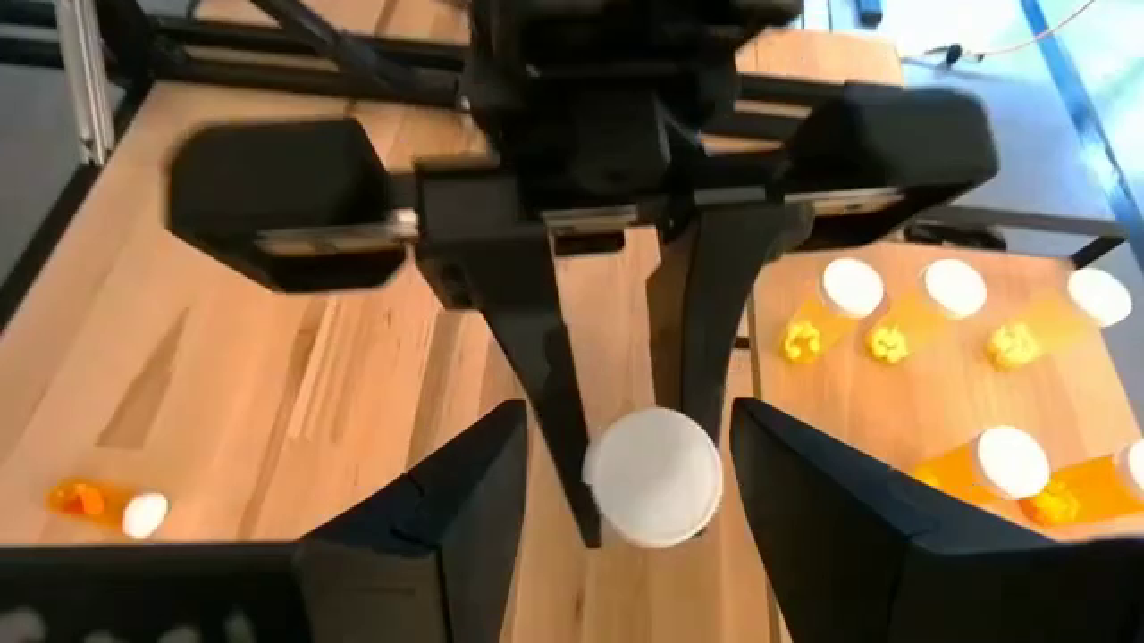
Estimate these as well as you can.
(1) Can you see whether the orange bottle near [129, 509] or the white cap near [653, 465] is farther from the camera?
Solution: the orange bottle
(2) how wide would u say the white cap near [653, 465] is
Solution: 2.8 cm
